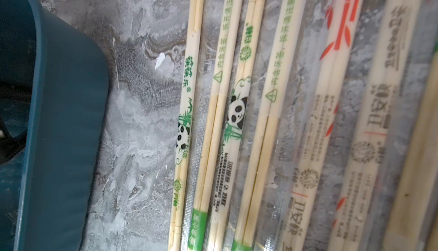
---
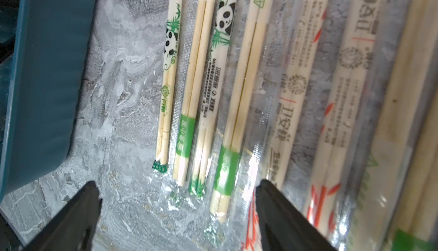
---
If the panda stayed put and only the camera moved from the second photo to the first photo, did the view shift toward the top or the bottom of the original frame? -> the top
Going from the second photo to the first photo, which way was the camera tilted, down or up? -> up
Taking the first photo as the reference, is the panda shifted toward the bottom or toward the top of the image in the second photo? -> toward the top
